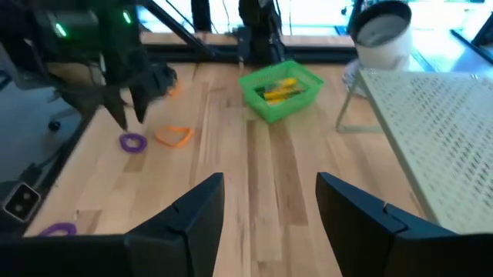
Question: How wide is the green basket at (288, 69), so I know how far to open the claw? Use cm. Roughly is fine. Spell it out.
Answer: sixteen centimetres

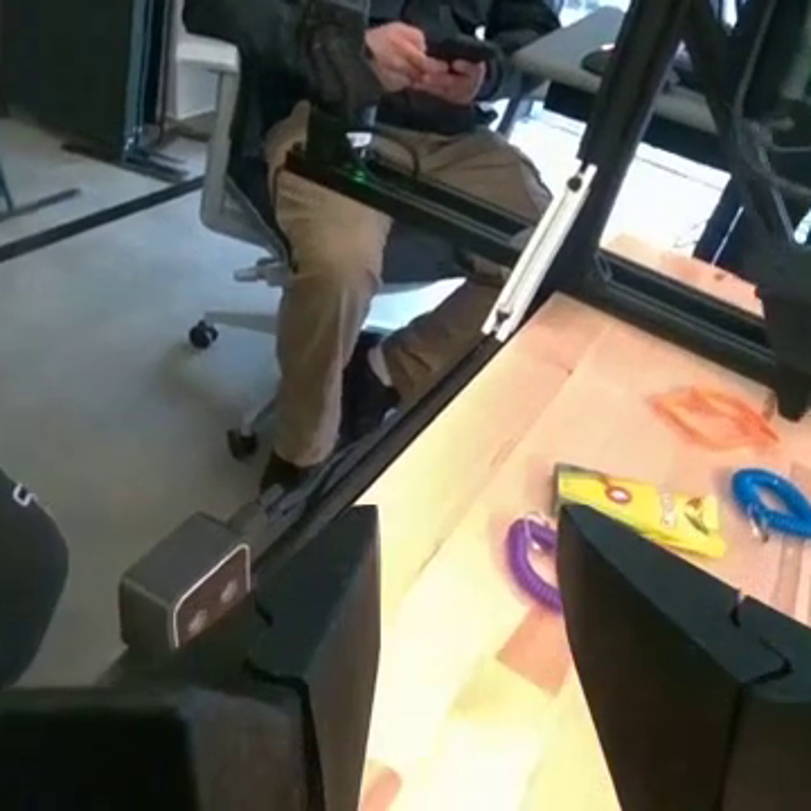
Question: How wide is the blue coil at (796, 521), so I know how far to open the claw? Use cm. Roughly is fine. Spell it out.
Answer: five centimetres

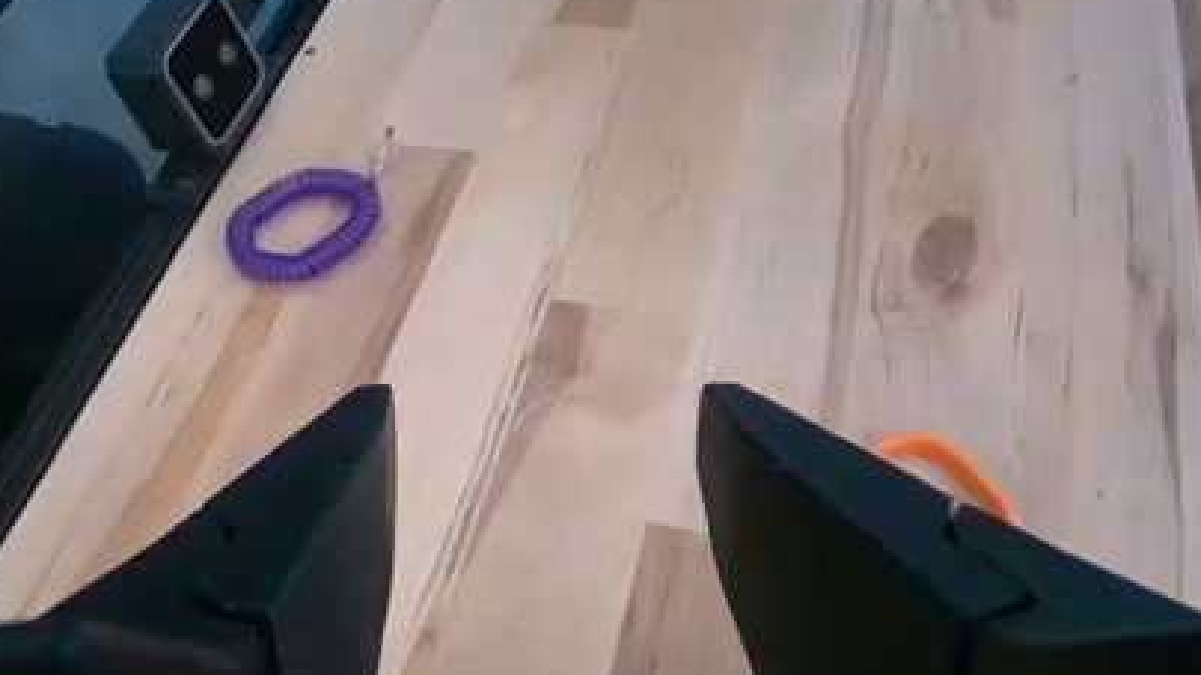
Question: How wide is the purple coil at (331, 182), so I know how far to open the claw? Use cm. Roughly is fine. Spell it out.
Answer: five centimetres

